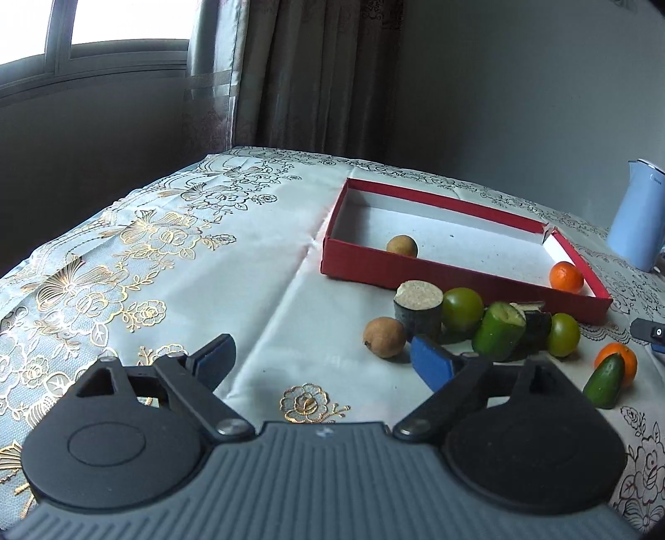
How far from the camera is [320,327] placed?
20.5 cm

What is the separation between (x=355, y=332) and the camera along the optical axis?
8.06 inches

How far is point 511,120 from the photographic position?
0.963 m

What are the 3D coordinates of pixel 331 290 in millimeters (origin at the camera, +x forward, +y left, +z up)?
(243, -6, -21)

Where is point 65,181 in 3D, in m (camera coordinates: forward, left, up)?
(0.510, 0.597, 0.191)

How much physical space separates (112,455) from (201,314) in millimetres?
163

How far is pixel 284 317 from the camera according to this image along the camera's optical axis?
0.690 feet

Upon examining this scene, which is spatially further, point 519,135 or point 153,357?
point 519,135

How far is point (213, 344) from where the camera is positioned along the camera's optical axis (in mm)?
129

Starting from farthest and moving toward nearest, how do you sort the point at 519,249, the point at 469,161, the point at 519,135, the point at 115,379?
1. the point at 469,161
2. the point at 519,135
3. the point at 519,249
4. the point at 115,379

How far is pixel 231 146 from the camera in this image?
2.274 feet

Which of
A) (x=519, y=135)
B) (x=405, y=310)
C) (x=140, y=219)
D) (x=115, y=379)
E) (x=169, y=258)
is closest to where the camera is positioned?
(x=115, y=379)

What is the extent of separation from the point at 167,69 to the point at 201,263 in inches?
26.98

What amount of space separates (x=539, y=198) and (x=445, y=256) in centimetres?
104.8

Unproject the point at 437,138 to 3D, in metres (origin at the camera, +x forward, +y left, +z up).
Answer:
(1.176, -0.481, 0.533)

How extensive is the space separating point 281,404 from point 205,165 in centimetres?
49.4

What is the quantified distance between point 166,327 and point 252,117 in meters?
0.659

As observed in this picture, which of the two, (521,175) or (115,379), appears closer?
(115,379)

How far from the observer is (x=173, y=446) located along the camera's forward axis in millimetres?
50

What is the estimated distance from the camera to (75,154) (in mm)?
510

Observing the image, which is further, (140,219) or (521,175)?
(521,175)

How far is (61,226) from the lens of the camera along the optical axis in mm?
537

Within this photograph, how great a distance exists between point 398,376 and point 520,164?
1.206m
